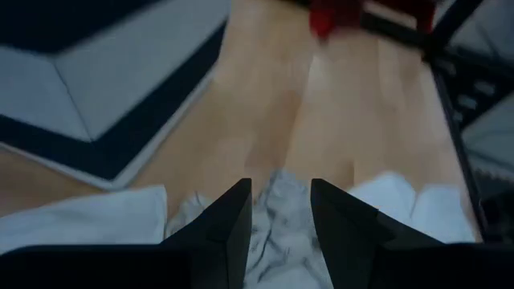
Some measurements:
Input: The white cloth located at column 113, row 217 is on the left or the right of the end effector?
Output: left
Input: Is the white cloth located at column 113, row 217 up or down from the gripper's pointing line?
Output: down
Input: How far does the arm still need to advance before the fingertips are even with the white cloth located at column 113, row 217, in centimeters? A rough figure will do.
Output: 8 centimeters
